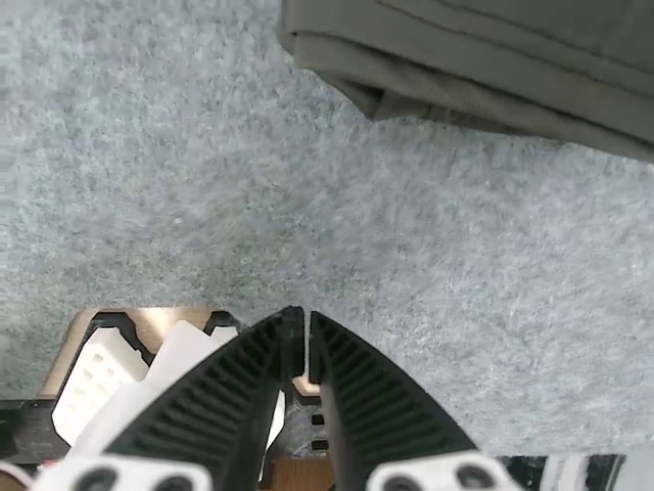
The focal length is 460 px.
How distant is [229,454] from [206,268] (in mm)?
138

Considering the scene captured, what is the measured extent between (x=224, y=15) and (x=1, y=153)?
0.11 metres

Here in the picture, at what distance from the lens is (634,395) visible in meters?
0.25

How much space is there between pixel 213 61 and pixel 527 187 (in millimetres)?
142

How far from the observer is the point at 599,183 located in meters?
0.20

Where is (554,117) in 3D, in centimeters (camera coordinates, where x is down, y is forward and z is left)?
(-4.0, 14.3, -6.7)

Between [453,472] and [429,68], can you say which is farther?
[429,68]

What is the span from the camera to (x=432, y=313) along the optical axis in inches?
8.87

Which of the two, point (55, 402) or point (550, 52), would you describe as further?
point (55, 402)

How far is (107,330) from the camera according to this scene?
21.7 cm

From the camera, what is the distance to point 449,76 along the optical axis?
14.0 cm

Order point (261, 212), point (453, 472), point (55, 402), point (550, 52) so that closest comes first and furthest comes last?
1. point (453, 472)
2. point (550, 52)
3. point (261, 212)
4. point (55, 402)

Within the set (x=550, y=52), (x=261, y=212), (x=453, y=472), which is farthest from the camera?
(x=261, y=212)

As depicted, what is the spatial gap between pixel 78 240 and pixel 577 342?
0.24 m

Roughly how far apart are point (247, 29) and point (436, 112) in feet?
0.26

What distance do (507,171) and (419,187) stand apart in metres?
0.04

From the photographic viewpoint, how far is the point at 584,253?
21.7cm

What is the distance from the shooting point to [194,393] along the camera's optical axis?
95 mm

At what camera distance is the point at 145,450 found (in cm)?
7.9

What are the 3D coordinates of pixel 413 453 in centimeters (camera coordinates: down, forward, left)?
(3.7, 8.2, -1.3)

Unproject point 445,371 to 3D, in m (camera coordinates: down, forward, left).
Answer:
(0.065, 0.239, -0.056)

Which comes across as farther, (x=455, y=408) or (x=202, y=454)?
(x=455, y=408)

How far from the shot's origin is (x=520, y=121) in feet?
0.47
